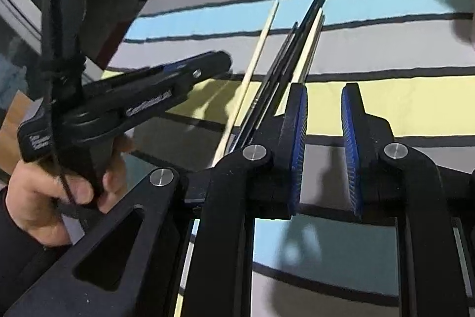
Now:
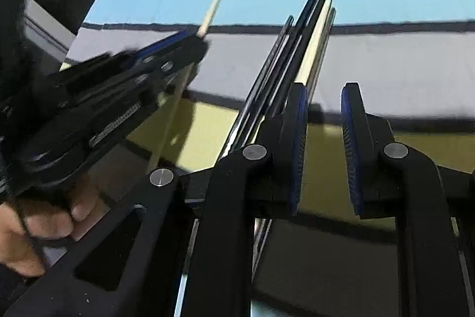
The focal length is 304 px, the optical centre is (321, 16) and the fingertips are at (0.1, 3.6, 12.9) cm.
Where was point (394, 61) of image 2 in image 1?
[360, 43]
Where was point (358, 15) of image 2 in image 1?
[340, 19]
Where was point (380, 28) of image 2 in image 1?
[352, 24]
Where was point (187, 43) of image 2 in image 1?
[215, 57]
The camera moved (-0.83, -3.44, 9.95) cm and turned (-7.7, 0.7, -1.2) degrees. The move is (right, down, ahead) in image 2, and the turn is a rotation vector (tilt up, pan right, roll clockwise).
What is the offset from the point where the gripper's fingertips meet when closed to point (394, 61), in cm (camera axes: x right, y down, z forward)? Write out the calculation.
Match in image 1: (360, 43)
Lens distortion: small
Without the rotation = (360, 43) rotated by (7.7, -0.7, 1.2) degrees = (356, 3)
Parallax in y = 3 − 61 = -58 px
Pixels from centre = 3 − 16 = -13 px
Depth = (focal length × move down − pixels from centre × move ahead) / parallax = (304 × (-3.44) − (-13) × 9.95) / (-58) = (-1045.76 − (-129.35)) / (-58) = -916.41 / (-58) = 15.8 cm
Right of the camera ≈ 4.0 cm
Down from the camera ≈ 2.4 cm
Offset = (right, down, depth) − fingertips = (4.0, 2.4, 15.8) − (0.1, 3.6, 12.9) = (3.9, -1.2, 2.9) cm
Between the fingers? no
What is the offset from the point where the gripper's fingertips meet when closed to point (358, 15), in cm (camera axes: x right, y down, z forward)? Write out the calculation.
Match in image 1: (340, 19)
Lens distortion: small
Without the rotation = (340, 19) rotated by (7.7, -0.7, 1.2) degrees = (337, -22)
Parallax in y = -22 − 15 = -37 px
Pixels from centre = -22 − 16 = -38 px
Depth = (focal length × move down − pixels from centre × move ahead) / parallax = (304 × (-3.44) − (-38) × 9.95) / (-37) = (-1045.76 − (-378.1)) / (-37) = -667.66 / (-37) = 18.0 cm
Right of the camera = (x − centre x) × depth / focal length = (358 − 321) × 18.0 / 304 = 2.2 cm
Down from the camera = (y − centre y) × depth / focal length = (15 − 16) × 18.0 / 304 = -0.1 cm
Offset = (right, down, depth) − fingertips = (2.2, -0.1, 18.0) − (0.1, 3.6, 12.9) = (2.1, -3.7, 5.1) cm
Between the fingers? no
